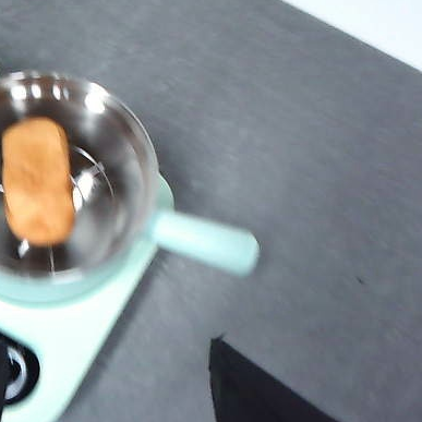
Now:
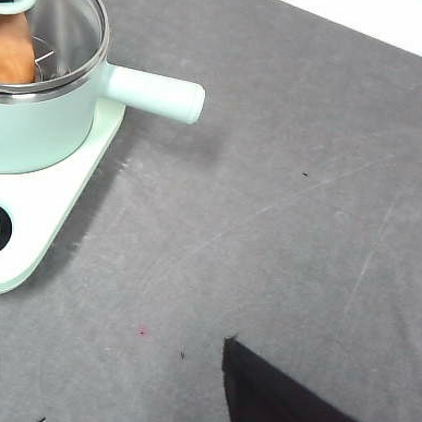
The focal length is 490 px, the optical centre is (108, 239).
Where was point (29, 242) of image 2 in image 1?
[57, 391]
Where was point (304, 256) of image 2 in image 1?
[345, 384]
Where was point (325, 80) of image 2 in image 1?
[401, 154]
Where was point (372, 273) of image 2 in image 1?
[415, 406]
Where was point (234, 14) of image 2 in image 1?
[307, 63]
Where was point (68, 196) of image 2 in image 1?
[100, 335]
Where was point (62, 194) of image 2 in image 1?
[94, 332]
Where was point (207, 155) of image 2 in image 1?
hidden
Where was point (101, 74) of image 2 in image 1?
[144, 227]
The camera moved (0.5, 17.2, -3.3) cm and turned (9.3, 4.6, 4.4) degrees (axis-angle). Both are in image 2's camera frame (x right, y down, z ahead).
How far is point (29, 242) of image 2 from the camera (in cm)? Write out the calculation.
Match in image 1: (57, 391)
Lens distortion: small
Without the rotation = (57, 391) rotated by (-9.3, -4.6, -4.4) degrees = (28, 491)
Shift in y = 491 − 242 = 249 px
Pixels from centre = 491 − 239 = 252 px
Depth = (focal length × move down − pixels from centre × move ahead) ÷ shift = (490 × 17.2 − 252 × (-3.3)) ÷ 249 = (8428 − (-831.6)) ÷ 249 = 9259.6 ÷ 249 = 37.2 cm
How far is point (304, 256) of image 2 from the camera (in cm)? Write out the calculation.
Match in image 1: (345, 384)
Lens distortion: small
Without the rotation = (345, 384) rotated by (-9.3, -4.6, -4.4) degrees = (324, 450)
Shift in y = 450 − 256 = 194 px
Pixels from centre = 450 − 239 = 211 px
Depth = (focal length × move down − pixels from centre × move ahead) ÷ shift = (490 × 17.2 − 211 × (-3.3)) ÷ 194 = (8428 − (-696.3)) ÷ 194 = 9124.3 ÷ 194 = 47.0 cm
